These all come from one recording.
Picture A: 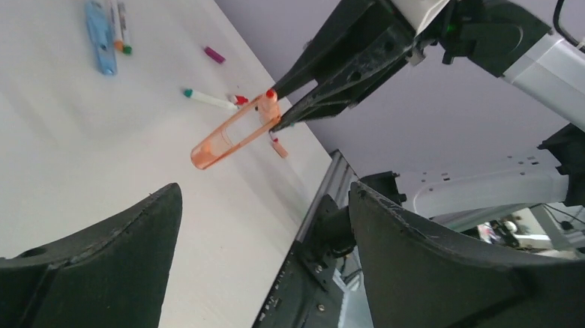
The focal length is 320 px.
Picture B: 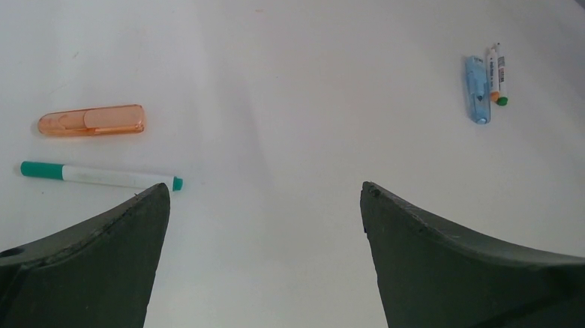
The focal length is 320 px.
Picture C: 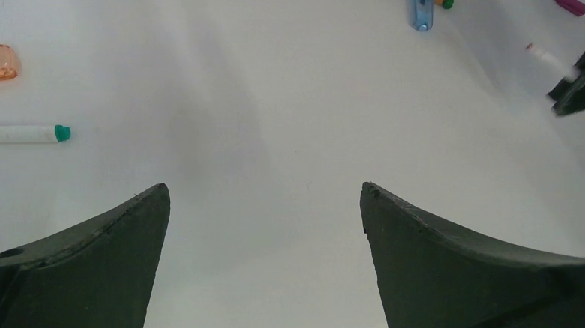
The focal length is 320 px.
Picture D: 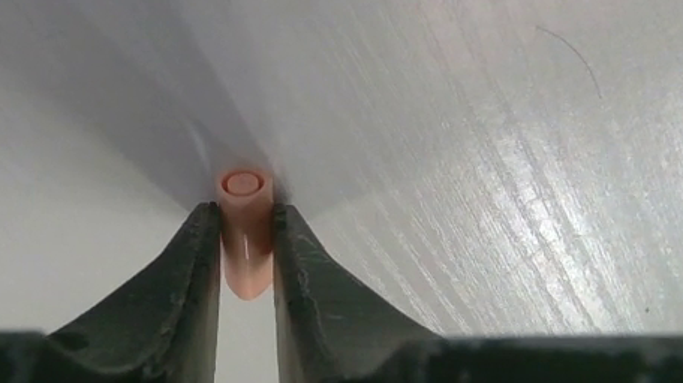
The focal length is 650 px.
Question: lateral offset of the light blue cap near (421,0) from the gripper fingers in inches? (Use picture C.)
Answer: Maybe 6.8 inches to the right.

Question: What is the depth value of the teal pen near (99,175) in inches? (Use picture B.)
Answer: The teal pen near (99,175) sits about 10.3 inches away.

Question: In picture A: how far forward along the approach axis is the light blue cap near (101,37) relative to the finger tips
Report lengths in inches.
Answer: About 10.7 inches, forward only.

